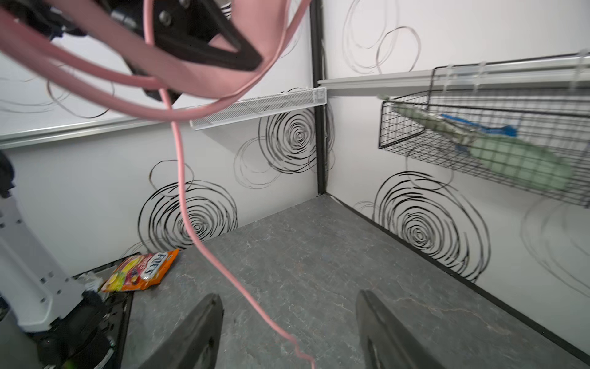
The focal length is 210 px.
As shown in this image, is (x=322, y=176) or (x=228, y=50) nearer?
(x=228, y=50)

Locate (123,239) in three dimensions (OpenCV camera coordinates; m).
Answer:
(-0.518, 0.164, 0.647)

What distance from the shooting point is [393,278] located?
50.5 centimetres

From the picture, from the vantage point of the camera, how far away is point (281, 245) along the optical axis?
0.644m

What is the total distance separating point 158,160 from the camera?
62.9 cm

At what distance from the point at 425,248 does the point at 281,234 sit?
43.1 cm

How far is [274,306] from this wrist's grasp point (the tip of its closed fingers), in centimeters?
43.6

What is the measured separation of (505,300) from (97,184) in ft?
3.430

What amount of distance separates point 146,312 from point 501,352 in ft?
2.369

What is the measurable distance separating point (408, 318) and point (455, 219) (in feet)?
0.847

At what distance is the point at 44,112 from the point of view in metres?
0.487

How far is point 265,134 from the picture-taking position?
0.766 metres

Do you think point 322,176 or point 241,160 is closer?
point 241,160

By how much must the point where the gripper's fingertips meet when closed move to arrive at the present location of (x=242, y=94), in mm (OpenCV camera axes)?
(-31, -109, 51)

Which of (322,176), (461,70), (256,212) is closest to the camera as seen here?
(461,70)

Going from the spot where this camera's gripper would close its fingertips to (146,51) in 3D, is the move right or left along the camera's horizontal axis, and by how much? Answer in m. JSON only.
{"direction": "left", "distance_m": 0.073}

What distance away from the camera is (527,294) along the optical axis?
41.7 cm

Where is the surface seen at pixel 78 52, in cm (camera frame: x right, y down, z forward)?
(-49.4, -28.9, 48.4)

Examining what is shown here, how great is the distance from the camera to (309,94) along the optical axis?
2.311ft

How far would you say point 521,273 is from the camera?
0.418 metres

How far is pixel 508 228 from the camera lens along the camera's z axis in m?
0.424

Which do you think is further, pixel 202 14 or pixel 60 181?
pixel 60 181

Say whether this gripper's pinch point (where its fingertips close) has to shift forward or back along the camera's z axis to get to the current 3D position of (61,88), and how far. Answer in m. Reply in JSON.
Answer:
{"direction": "back", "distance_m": 0.020}

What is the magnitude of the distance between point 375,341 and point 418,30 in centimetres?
60.9

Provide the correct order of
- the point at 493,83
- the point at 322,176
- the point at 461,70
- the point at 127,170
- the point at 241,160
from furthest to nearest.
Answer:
the point at 322,176 > the point at 241,160 > the point at 127,170 > the point at 461,70 > the point at 493,83

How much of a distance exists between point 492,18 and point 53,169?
3.277 ft

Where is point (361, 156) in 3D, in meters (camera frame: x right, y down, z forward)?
(0.263, -0.089, 0.738)
